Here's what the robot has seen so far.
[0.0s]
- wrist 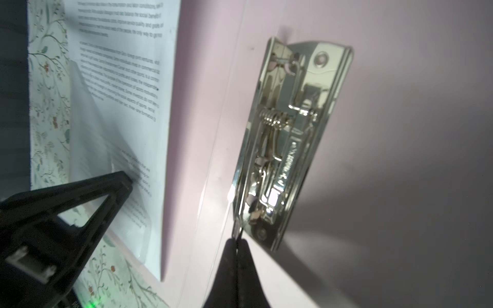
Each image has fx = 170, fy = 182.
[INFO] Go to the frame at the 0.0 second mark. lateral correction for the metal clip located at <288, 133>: right
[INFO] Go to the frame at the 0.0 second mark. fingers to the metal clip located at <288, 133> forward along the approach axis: 0.5 in
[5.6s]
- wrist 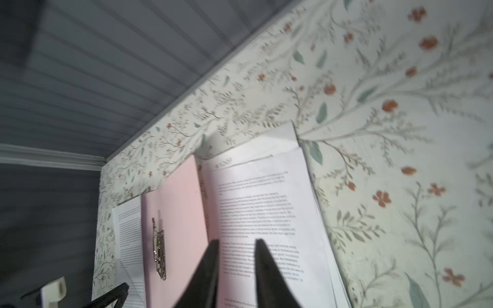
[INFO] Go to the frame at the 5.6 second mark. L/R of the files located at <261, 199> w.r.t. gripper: right
